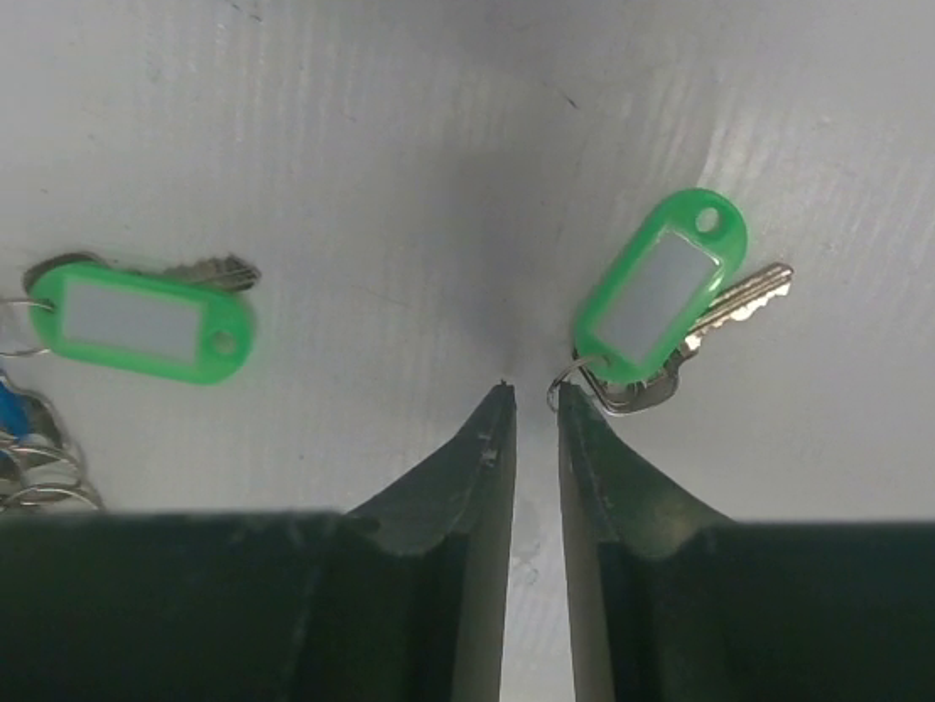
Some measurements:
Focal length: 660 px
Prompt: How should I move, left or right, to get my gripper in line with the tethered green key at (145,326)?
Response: Left

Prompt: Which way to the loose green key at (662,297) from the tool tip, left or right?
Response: Right

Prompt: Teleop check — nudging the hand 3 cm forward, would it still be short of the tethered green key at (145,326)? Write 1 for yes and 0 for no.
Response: 0

